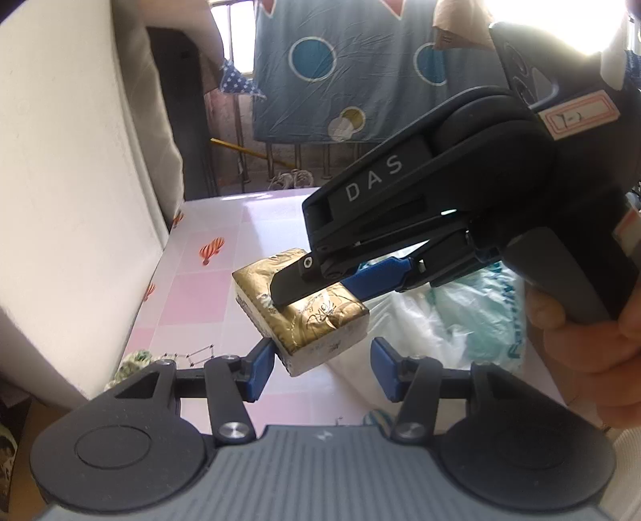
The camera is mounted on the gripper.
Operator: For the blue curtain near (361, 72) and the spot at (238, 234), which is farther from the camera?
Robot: The blue curtain near (361, 72)
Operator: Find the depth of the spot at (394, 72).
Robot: 115.1 centimetres
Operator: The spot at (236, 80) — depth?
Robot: 71.1 centimetres
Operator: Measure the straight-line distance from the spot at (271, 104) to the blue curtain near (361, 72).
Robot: 45.0 centimetres
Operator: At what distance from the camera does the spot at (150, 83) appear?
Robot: 34.6 centimetres
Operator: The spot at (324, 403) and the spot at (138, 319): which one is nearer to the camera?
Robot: The spot at (324, 403)
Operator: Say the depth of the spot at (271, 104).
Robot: 123.7 centimetres
